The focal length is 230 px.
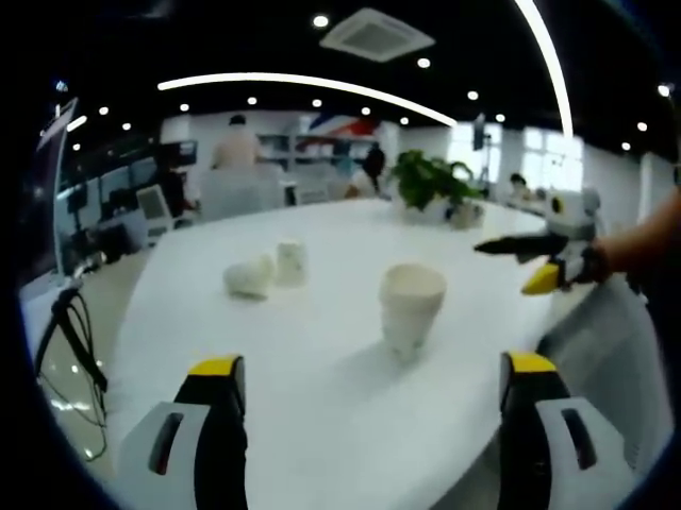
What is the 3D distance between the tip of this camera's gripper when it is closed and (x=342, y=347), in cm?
17.1

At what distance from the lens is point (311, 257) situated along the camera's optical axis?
55.1 centimetres

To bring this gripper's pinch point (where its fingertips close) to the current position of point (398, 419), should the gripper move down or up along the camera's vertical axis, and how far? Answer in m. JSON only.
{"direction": "down", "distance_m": 0.108}

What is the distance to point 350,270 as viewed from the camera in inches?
19.47

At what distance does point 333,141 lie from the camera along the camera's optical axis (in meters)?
5.217

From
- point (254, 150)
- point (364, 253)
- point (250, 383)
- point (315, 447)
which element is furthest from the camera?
point (254, 150)

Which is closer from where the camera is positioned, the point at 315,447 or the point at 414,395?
the point at 315,447

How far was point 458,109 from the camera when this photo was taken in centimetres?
455.4

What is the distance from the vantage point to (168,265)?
474 millimetres

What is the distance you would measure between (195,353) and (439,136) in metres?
6.709

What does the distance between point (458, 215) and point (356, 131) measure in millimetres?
5753

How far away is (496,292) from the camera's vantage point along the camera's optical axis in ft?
1.354

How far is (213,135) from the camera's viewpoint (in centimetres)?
349.5

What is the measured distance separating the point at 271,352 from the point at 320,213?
862mm

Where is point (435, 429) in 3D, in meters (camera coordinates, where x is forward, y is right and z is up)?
(0.170, 0.071, -0.166)

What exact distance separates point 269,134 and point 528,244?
215.32 inches

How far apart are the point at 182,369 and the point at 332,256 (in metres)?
0.423

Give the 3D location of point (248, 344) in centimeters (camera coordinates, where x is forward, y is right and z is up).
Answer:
(26.9, -15.9, -11.6)

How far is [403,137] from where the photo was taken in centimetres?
618.1

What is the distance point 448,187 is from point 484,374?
763mm

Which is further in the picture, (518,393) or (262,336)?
(262,336)

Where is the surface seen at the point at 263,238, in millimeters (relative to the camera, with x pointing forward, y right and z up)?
(686, -326, 73)

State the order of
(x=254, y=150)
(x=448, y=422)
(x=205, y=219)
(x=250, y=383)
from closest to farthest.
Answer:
(x=448, y=422)
(x=250, y=383)
(x=205, y=219)
(x=254, y=150)

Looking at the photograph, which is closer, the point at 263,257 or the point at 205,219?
the point at 263,257

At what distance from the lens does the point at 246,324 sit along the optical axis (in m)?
0.306

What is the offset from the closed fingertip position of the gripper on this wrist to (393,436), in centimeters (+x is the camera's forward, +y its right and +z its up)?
(4.2, 3.1, -11.6)

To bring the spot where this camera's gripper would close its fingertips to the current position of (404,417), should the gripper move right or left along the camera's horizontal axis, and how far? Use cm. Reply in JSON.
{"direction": "right", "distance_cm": 4.4}
